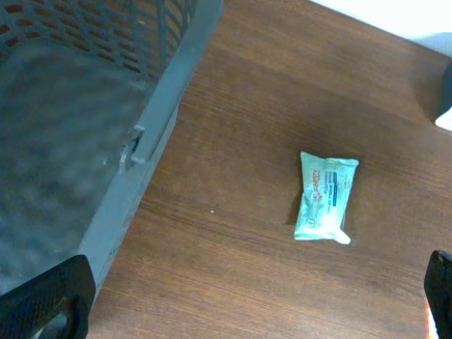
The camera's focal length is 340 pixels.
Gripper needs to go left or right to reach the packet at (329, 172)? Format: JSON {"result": "right"}
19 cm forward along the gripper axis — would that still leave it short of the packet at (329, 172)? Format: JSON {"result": true}
